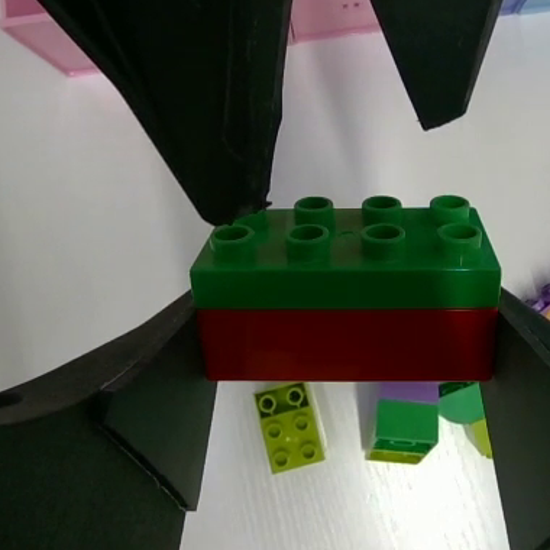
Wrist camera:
How much length does the green brick @ <381, 255> have? Report lengths in centimeters. No need to be exact. Don't use digits.

Six centimetres.

How far into the scene is the green brick @ <381, 255>, counting from the camera? Report lengths in centimeters. No need to be exact. Don't use digits.

Twelve centimetres.

From the purple brick @ <423, 392>, how far is the green brick @ <381, 255>? Report lengths in centimeters. No need to be exact. Don't use digits.

Twenty centimetres.

